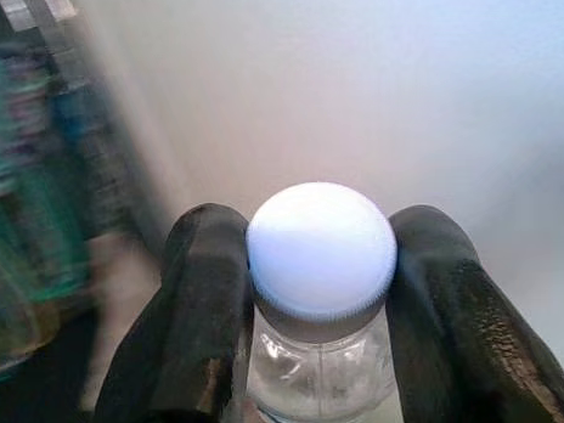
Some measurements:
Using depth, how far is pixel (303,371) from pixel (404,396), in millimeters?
31 millimeters

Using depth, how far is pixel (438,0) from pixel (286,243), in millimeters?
264 millimeters

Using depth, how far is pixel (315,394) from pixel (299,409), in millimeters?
6 millimeters

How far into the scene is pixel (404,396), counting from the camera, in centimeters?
8.4 centimeters

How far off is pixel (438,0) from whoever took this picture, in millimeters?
297 millimeters

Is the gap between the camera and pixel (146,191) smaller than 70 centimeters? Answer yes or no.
no

